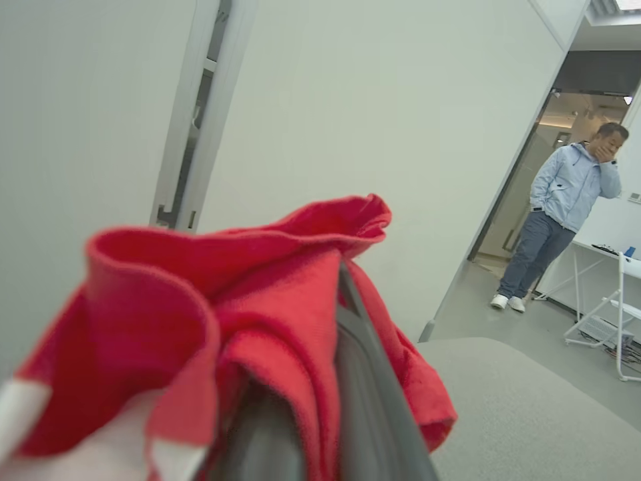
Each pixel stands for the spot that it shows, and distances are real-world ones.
est. distance the spot at (43, 90) to the spot at (102, 178): 0.14 meters
the spot at (475, 449) z-depth: 0.47 meters
distance from camera to the spot at (102, 178): 0.50 meters
the spot at (67, 276) depth value: 0.53 meters
viewer distance to the spot at (593, 69): 2.85 meters
